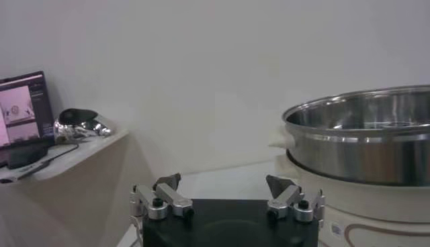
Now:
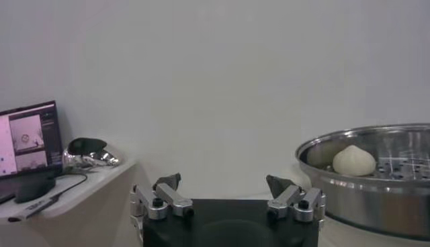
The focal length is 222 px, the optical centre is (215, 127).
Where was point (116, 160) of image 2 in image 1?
[108, 130]
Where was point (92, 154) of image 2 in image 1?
[83, 124]
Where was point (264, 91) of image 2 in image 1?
[256, 61]
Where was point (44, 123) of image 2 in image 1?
[33, 94]
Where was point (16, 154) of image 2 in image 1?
[7, 126]
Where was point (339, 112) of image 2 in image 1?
[330, 82]
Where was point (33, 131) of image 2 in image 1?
[23, 102]
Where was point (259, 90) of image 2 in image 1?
[250, 60]
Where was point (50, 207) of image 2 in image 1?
[41, 170]
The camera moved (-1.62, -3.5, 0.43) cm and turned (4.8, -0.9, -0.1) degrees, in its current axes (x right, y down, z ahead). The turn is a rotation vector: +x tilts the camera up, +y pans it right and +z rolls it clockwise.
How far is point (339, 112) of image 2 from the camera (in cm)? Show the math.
In image 1: (330, 82)
Lens distortion: small
With the camera's turn undone = (330, 82) rotated by (-4.8, 0.9, 0.1) degrees = (333, 101)
Disparity in y = 101 - 112 = -11 px
Pixels from centre = 101 - 127 = -26 px
Depth = (focal length * move down - pixels from centre * move ahead) / disparity = (222 * (-3.5) - (-26) * 0.43) / (-11) = (-777 - (-11.18)) / (-11) = -765.82 / (-11) = 69.6 cm
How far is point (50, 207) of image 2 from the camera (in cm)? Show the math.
In image 1: (41, 170)
Lens distortion: small
With the camera's turn undone = (41, 170) rotated by (-4.8, 0.9, 0.1) degrees = (43, 189)
Disparity in y = 189 - 207 = -18 px
Pixels from centre = 189 - 127 = 62 px
Depth = (focal length * move down - pixels from centre * move ahead) / disparity = (222 * (-3.5) - 62 * 0.43) / (-18) = (-777 - 26.66) / (-18) = -803.66 / (-18) = 44.6 cm
